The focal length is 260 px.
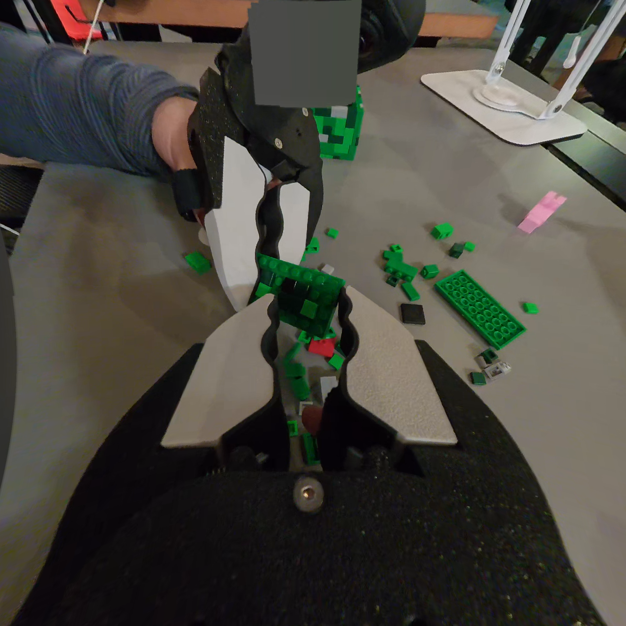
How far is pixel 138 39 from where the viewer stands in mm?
450

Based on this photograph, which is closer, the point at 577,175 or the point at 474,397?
the point at 474,397

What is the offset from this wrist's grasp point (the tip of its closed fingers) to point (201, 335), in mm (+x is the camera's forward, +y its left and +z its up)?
(32, 74, -25)

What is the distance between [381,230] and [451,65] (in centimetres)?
49.7

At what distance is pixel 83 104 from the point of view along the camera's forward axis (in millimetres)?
200

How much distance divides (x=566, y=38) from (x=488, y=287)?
169.13 inches

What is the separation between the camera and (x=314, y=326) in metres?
0.139

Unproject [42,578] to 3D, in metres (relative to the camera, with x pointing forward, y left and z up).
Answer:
(0.043, 0.044, -0.044)

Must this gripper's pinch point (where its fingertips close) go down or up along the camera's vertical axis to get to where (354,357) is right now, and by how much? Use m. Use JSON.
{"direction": "down", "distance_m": 0.024}

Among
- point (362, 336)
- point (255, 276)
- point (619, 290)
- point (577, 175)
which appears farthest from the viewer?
point (577, 175)

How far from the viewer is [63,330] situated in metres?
0.169

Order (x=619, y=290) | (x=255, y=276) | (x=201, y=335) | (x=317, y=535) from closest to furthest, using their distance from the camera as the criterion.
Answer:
1. (x=317, y=535)
2. (x=255, y=276)
3. (x=201, y=335)
4. (x=619, y=290)

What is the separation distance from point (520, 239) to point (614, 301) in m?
0.088

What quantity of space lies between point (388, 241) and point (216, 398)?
210mm

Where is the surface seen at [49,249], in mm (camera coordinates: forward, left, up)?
(201, 202, 49)

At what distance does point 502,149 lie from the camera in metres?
0.342

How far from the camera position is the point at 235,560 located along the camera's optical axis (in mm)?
42

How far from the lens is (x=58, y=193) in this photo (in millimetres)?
233

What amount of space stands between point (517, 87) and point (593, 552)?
2.067 ft

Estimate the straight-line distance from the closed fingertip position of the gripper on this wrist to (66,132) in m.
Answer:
0.263

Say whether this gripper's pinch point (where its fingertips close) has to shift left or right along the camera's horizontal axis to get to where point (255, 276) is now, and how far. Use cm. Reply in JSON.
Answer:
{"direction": "left", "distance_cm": 3.1}

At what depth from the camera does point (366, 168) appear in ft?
0.965

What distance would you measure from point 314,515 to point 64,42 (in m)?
0.703

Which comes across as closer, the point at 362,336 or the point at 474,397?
the point at 474,397

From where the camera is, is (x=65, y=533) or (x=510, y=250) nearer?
(x=65, y=533)

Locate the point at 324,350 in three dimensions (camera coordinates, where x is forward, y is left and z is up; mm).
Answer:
(174, -7, -25)

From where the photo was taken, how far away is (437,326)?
0.195 metres
